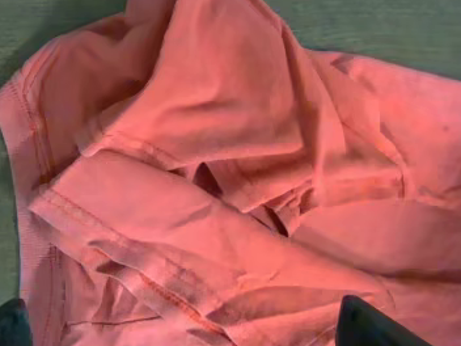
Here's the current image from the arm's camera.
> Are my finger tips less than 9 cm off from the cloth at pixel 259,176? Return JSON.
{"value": false}
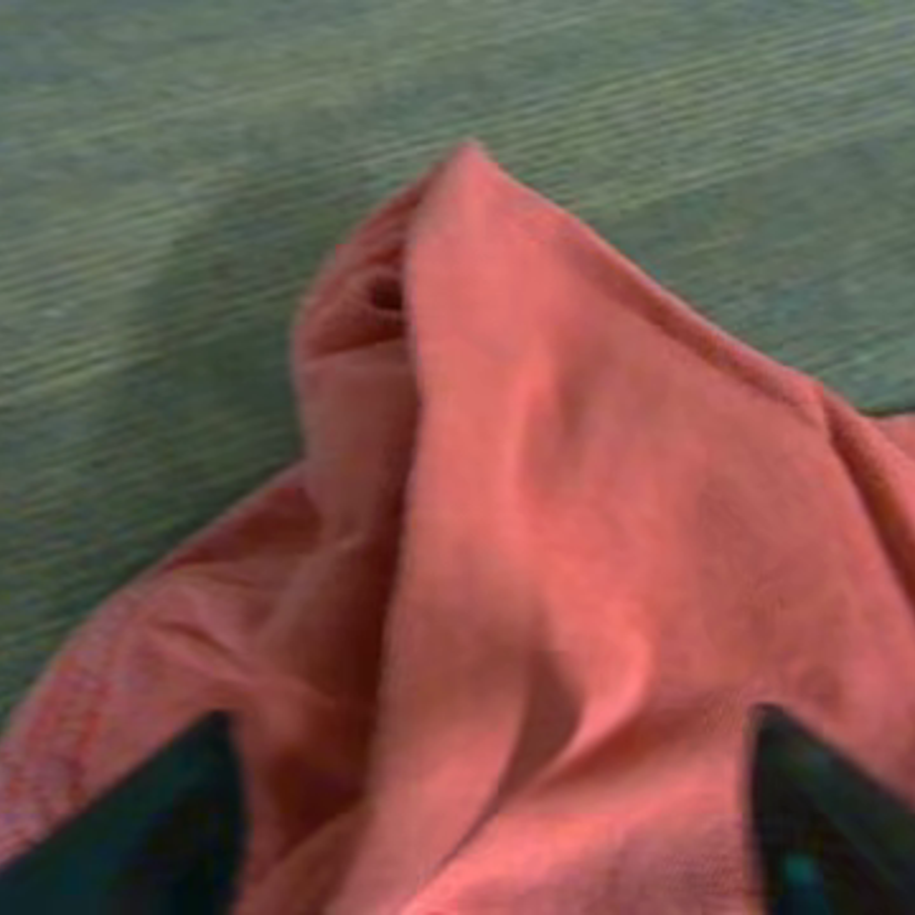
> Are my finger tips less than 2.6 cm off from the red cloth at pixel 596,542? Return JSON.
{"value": false}
